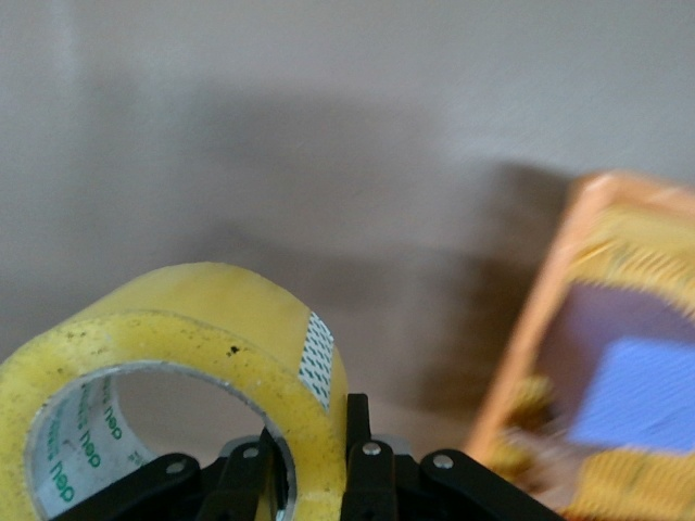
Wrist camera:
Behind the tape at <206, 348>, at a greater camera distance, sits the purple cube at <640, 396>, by 8.5 cm.
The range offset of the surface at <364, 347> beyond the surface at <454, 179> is 3.6 cm.
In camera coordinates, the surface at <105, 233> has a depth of 27.4 cm.
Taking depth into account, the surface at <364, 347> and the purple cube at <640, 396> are 15.0 cm apart.
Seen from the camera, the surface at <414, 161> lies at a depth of 23.9 cm.
